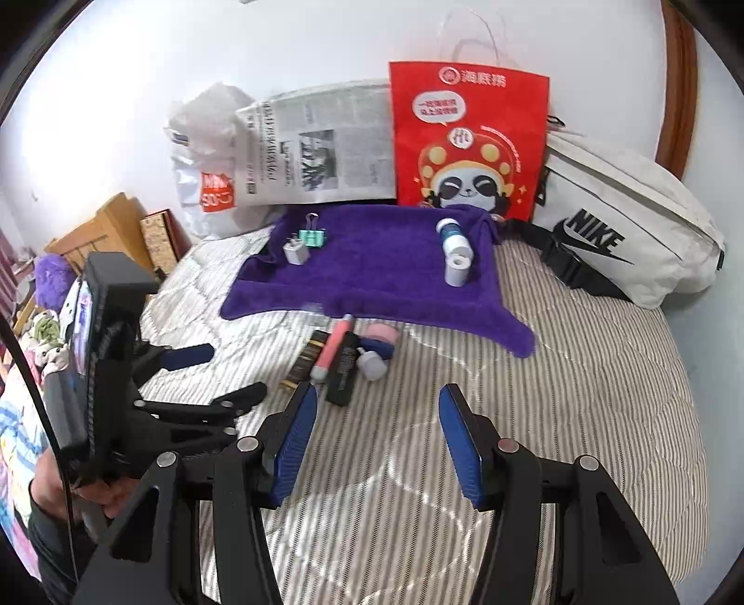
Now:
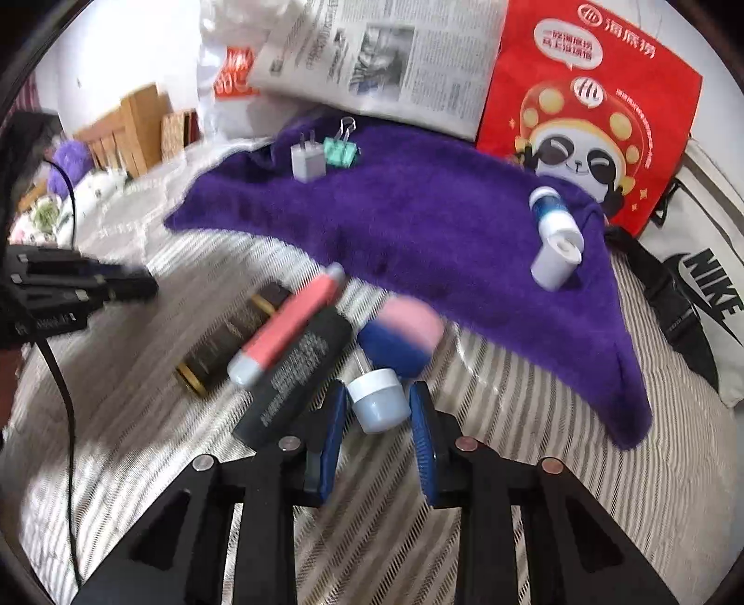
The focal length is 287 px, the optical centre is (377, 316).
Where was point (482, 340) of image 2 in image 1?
[423, 326]
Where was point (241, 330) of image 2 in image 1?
[310, 357]
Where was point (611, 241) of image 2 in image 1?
[508, 231]
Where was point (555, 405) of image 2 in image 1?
[475, 346]
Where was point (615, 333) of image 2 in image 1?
[490, 300]
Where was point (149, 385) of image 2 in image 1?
[266, 402]
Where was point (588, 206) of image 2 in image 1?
[481, 218]
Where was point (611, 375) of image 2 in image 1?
[493, 321]
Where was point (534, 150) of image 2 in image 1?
[436, 193]
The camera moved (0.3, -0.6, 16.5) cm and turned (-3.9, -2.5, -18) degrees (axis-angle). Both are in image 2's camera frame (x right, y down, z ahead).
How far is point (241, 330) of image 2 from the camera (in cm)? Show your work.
Same point in image 1: (310, 357)
Lens distortion: too large to triangulate
Estimated depth ≈ 13.4 cm
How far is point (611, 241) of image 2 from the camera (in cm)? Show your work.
Same point in image 1: (508, 231)
Lens distortion: too large to triangulate
Estimated depth ≈ 23.3 cm
